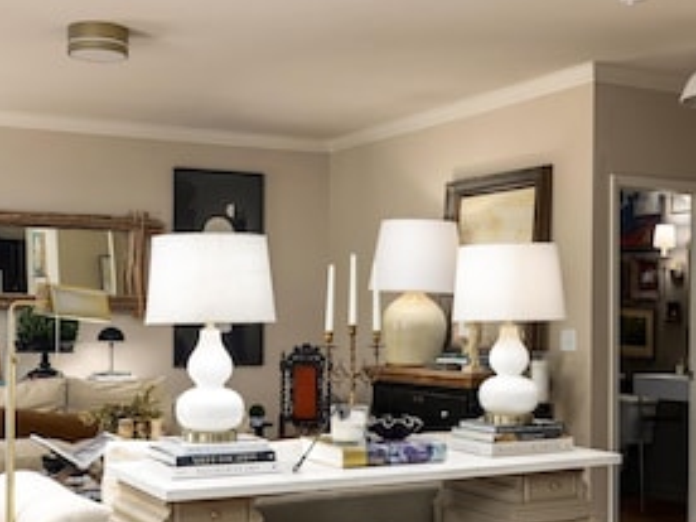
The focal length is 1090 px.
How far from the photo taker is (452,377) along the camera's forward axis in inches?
229

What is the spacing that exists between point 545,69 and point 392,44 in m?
1.06

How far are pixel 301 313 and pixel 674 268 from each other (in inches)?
106

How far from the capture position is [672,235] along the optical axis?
777cm

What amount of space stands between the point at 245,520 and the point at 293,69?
11.5 feet

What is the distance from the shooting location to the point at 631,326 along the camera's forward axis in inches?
312

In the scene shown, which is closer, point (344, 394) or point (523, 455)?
point (523, 455)

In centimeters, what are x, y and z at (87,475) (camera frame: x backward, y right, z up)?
(-405, -99, -82)

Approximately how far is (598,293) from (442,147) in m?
1.63

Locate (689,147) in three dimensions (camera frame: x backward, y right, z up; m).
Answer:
(-6.25, 1.91, 0.63)

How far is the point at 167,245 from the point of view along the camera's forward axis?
2.97 meters

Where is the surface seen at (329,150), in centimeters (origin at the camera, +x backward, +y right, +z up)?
(-830, -15, 84)

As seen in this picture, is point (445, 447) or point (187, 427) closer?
point (187, 427)

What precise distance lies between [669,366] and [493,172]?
2223mm

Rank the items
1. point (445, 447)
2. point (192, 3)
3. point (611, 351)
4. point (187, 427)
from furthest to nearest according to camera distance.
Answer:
1. point (611, 351)
2. point (192, 3)
3. point (445, 447)
4. point (187, 427)

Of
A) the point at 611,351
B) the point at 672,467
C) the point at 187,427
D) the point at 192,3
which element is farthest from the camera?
the point at 672,467

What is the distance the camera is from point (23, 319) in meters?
6.89

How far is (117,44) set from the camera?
4.95 m

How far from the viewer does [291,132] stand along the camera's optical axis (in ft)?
25.8

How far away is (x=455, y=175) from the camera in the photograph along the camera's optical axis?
693cm

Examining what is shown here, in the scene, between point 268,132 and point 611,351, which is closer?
point 611,351

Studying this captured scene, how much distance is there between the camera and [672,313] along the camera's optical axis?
306 inches

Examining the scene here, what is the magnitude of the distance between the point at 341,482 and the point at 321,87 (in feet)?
12.3
